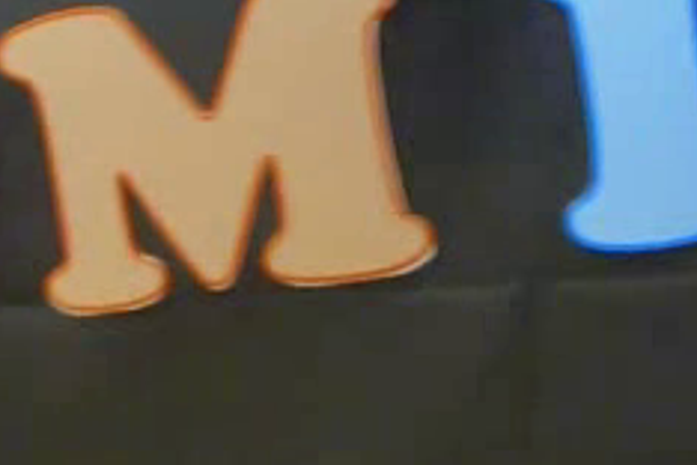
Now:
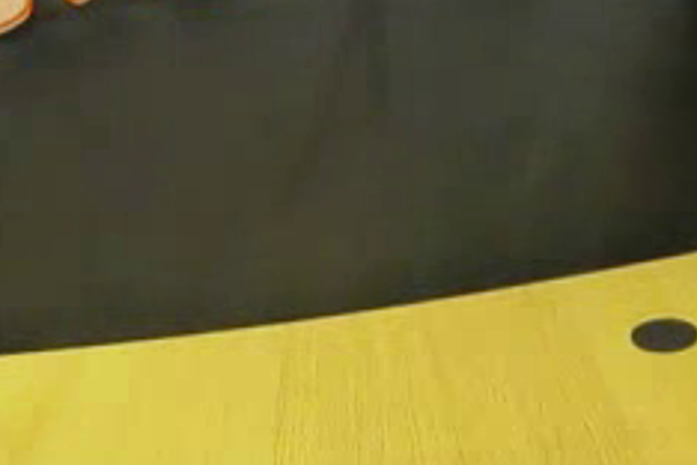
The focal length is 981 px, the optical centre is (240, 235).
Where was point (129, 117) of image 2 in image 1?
[256, 415]
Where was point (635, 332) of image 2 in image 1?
out of view
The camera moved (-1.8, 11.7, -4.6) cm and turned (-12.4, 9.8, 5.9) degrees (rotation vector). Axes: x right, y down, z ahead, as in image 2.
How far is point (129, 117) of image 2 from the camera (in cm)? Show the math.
Match in image 1: (256, 415)
Lens distortion: too large to triangulate
Depth ≈ 86.1 cm
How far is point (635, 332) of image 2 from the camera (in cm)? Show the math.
Match in image 1: out of view, so can't triangulate
Depth ≈ 68.2 cm
